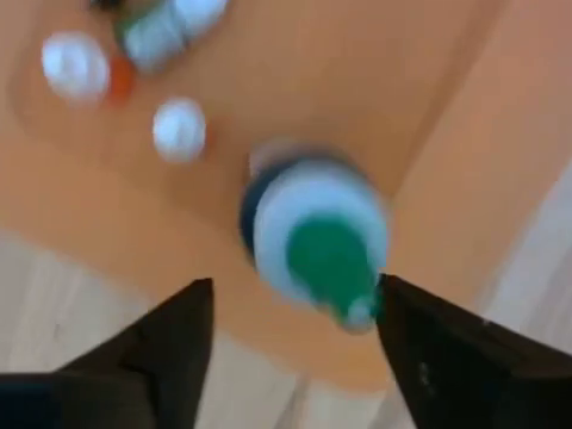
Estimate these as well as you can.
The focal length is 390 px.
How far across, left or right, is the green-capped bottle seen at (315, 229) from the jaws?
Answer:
2 millimetres to the right
